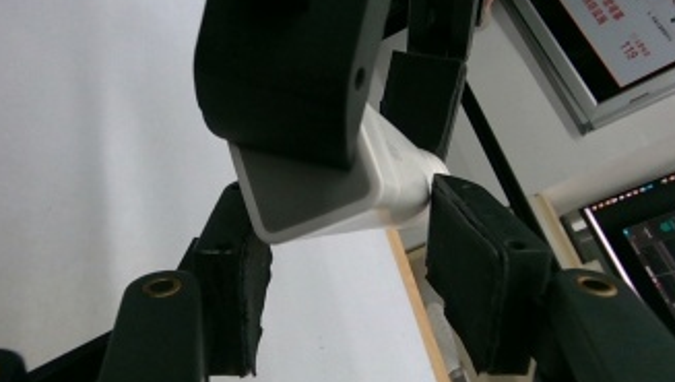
**what depth is point (661, 259) at
Answer in centimetres. Write numbers in words.**
one hundred fifty-one centimetres

**How long would a straight line from point (98, 215) to point (180, 98) be, in centimetres? Write numbers in words.**
eleven centimetres

**Depth estimate for point (180, 98), please. Answer in centimetres. Write numbers in words.**
twenty-eight centimetres

**What distance is there between point (517, 331) and point (106, 209), in centimetres? Write numbers in words.**
eighteen centimetres

**Depth of point (164, 174) from the viewer, in centimetres? Write numbers in words.**
twenty-four centimetres

**For this image, determine the depth of point (106, 209). Answer in centimetres. Write numbers in words.**
twenty centimetres

